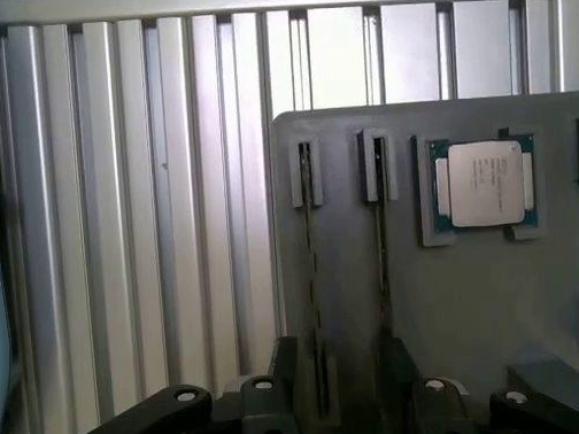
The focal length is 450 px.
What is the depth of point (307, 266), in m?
0.241
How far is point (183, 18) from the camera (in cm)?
24.7
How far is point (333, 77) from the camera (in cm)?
24.7
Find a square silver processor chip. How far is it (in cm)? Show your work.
Position in the image: (485, 169)
Edges: (483, 143), (489, 225)
Apparent size = √((489 − 483)² + (225 − 143)²) = 82 px
True size ≈ 4.2 cm
Depth = focal length × true size / apparent size = 450 × 4.2 / 82 = 23.0 cm
